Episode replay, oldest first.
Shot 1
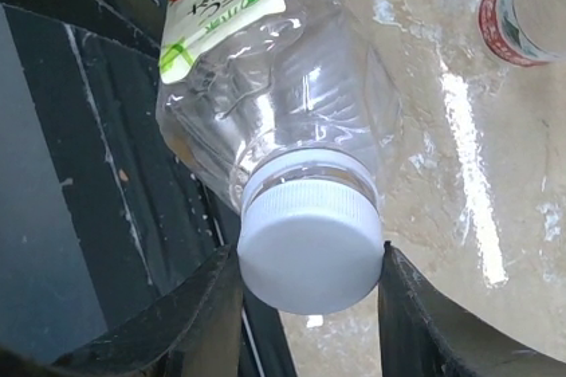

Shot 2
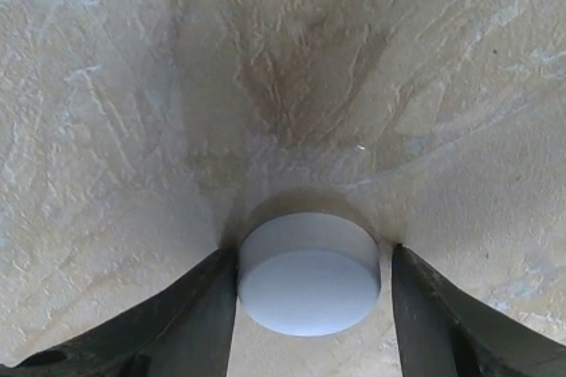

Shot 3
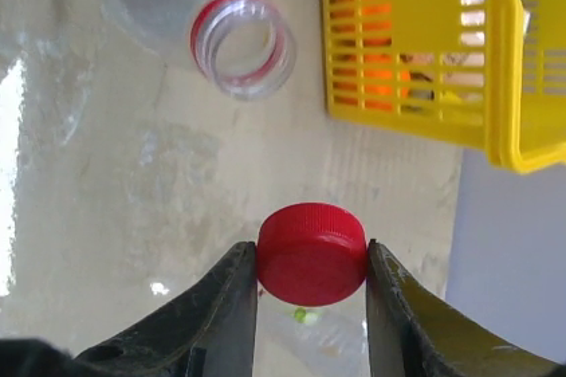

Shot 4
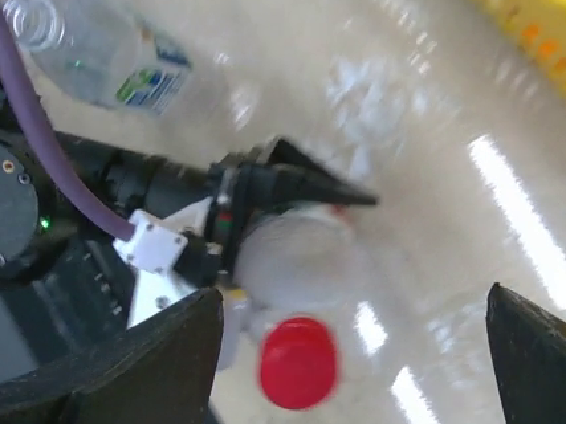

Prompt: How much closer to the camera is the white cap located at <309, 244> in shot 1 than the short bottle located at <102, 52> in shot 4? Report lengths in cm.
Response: 18.8

